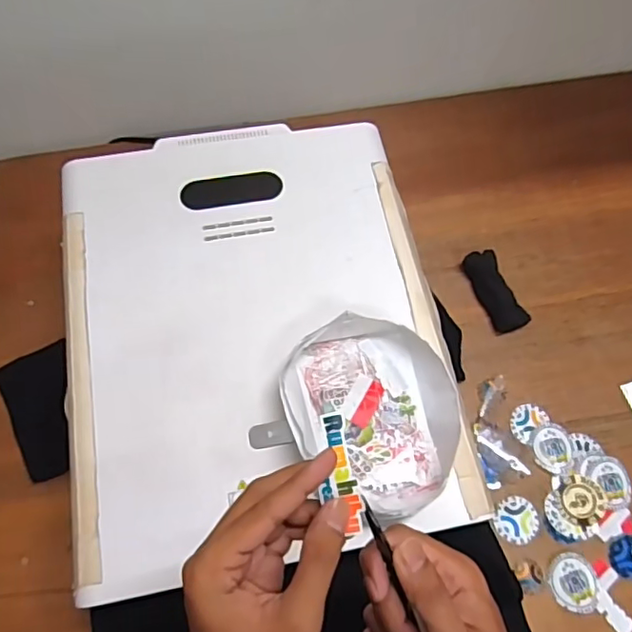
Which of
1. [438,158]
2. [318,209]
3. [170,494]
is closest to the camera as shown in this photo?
[170,494]

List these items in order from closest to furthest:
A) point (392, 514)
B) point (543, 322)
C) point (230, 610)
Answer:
point (230, 610) < point (392, 514) < point (543, 322)

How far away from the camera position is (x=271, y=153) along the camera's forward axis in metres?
0.713

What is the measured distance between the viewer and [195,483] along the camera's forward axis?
1.813 feet

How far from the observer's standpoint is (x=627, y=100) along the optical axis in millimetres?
1032

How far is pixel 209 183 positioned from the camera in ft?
2.286

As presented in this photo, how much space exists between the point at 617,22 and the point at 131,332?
3.452 feet

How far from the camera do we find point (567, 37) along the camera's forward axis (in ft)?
3.604

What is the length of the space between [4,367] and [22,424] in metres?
0.084

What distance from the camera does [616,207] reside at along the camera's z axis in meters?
0.903

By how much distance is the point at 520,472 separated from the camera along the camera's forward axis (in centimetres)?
72.1

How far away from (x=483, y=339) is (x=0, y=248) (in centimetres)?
72.3

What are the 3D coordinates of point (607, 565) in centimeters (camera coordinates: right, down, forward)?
(35.5, 30.4, 68.9)

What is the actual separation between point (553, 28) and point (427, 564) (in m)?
1.110

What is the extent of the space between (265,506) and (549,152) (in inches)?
36.69

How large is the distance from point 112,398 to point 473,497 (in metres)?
0.378

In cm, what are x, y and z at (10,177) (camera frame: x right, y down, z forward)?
(-49.5, -22.5, 91.9)

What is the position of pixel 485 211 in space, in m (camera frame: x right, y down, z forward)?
(0.268, -0.165, 0.895)

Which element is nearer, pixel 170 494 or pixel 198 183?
pixel 170 494

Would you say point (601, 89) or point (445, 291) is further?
point (601, 89)

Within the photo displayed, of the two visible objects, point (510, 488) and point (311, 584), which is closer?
point (311, 584)

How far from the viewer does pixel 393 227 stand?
2.224 ft

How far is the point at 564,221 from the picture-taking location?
0.891 meters
